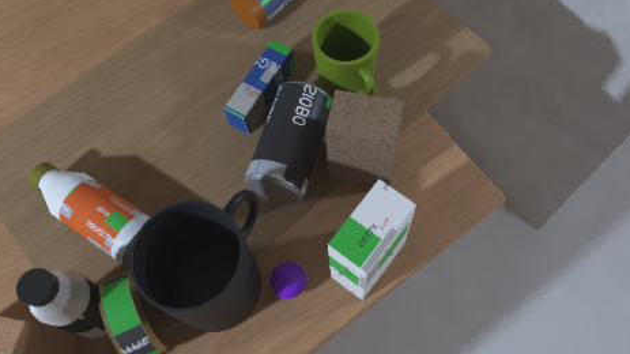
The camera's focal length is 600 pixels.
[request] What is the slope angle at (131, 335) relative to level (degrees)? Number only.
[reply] 37
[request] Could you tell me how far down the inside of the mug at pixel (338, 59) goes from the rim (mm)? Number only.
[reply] 88
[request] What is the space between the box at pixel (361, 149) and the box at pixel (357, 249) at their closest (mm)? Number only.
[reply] 41
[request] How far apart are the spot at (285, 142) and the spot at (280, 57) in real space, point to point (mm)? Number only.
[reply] 123
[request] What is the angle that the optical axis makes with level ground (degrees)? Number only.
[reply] 68
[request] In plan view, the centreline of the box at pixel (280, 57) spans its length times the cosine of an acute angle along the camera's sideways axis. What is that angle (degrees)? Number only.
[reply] 60
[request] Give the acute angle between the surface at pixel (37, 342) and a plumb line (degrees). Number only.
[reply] 0
